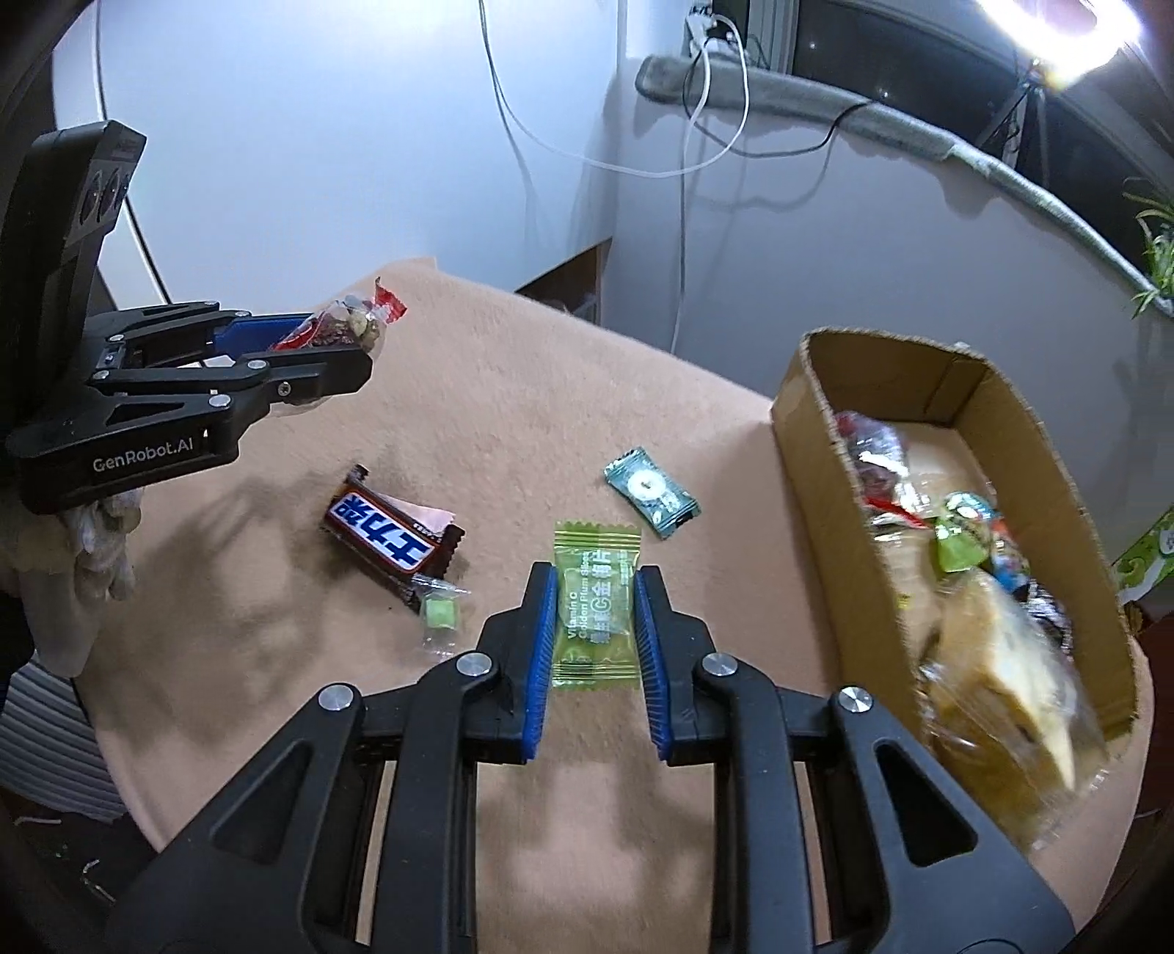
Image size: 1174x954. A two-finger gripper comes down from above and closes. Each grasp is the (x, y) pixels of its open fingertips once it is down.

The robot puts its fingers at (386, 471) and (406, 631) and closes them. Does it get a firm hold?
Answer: No

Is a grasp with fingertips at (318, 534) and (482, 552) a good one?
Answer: Yes

